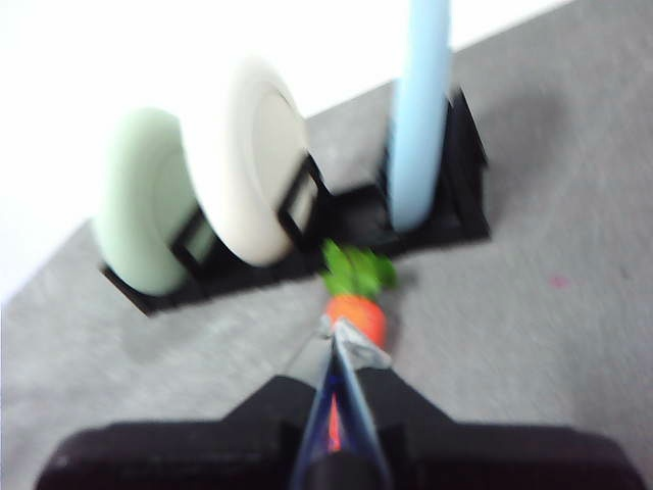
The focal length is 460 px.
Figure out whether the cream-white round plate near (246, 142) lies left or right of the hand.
left
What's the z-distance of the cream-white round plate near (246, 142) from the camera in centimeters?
~37.7 centimetres
